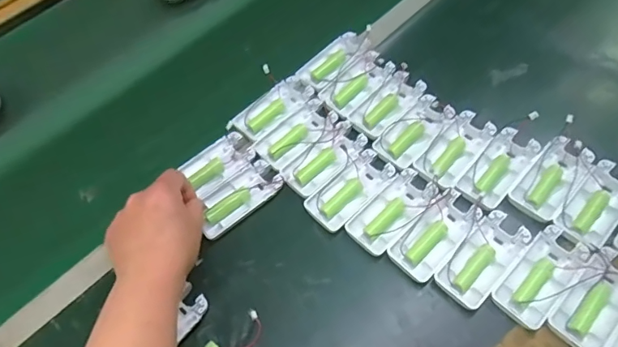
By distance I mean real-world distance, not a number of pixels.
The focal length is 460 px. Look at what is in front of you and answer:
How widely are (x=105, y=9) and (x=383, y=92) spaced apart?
0.442 m

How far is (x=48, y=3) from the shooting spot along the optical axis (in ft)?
2.280

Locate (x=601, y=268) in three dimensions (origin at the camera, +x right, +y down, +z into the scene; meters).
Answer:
(0.258, 0.084, 0.409)

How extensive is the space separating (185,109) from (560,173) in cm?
43.0

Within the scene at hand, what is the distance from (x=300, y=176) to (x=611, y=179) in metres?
0.306

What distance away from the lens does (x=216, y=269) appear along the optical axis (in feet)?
1.459

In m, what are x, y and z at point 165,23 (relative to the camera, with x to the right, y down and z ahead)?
(-0.208, -0.219, 0.675)

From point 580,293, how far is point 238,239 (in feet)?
1.025

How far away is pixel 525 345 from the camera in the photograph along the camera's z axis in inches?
15.48

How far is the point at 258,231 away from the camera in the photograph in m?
0.459

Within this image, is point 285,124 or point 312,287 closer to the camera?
point 312,287

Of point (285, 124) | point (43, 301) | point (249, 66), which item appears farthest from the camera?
point (249, 66)

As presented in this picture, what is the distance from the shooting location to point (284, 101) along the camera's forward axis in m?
0.551

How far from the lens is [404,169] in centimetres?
47.8

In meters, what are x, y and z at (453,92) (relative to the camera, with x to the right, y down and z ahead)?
(0.175, -0.099, 0.561)

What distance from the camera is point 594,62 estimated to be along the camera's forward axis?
51.0cm

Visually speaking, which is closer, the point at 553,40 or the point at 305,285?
the point at 305,285

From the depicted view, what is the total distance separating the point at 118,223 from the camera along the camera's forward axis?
385 millimetres

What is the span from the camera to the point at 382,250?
0.433 metres

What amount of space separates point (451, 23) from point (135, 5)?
1.487ft

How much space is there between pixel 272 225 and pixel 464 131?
9.17 inches

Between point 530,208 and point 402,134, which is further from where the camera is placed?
point 402,134

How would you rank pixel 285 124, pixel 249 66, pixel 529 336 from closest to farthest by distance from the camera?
pixel 529 336
pixel 285 124
pixel 249 66
